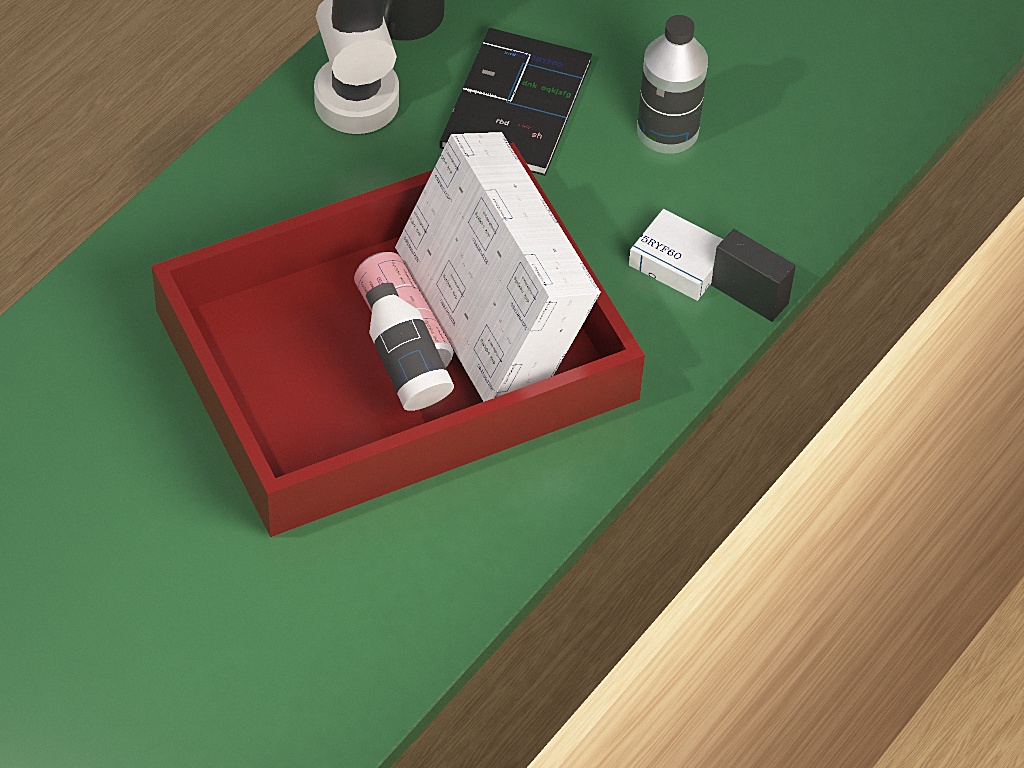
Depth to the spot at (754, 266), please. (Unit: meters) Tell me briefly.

2.9 metres or so.

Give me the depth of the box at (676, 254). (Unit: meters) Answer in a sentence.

I'd say 3.0 metres.

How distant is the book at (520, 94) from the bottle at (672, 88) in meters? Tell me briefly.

About 0.2 metres, straight-line.

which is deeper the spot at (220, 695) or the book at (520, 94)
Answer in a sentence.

That's the book at (520, 94).

